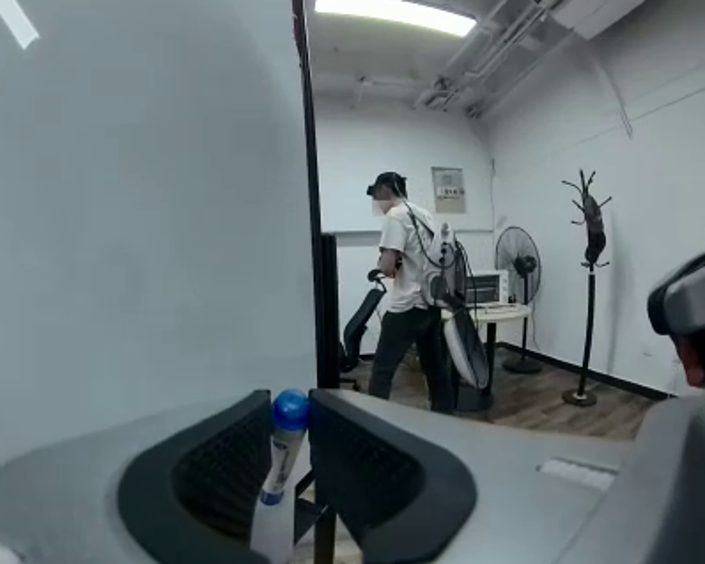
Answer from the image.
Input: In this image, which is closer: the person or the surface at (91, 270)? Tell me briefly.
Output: Closer: the surface at (91, 270)
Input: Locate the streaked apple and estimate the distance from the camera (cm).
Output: There isn't a streaked apple in this view.
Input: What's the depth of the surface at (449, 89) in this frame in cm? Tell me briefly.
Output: It's about 262.5 centimeters away.
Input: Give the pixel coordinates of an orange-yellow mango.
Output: I don't see an orange-yellow mango.
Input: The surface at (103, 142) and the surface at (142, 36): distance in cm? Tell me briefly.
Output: About 9.7 centimeters, straight-line.
